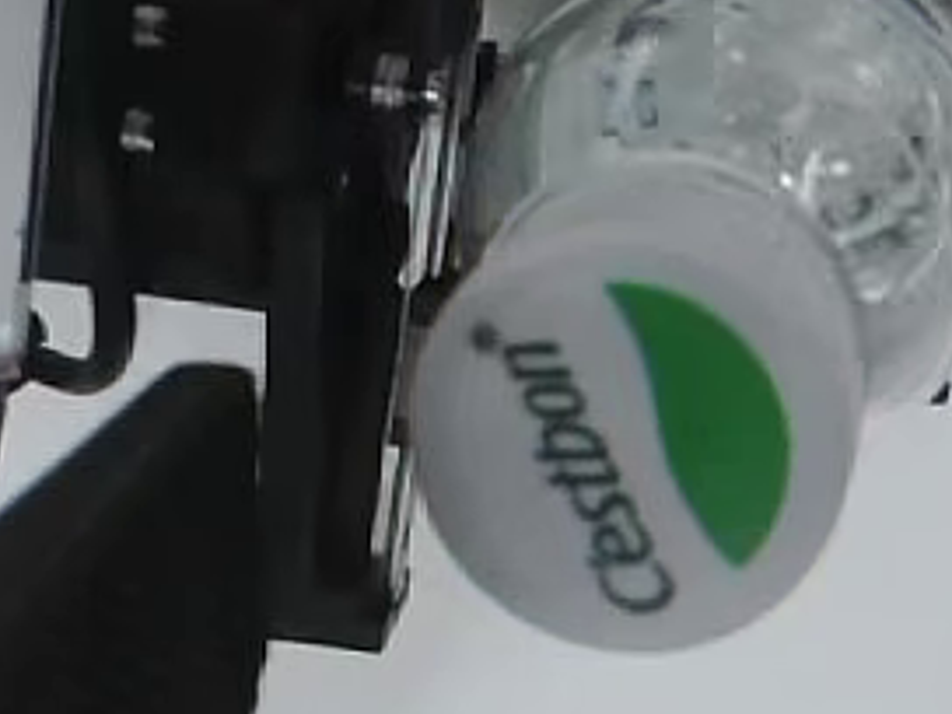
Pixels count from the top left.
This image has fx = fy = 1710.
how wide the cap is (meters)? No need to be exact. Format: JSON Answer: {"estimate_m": 0.03}
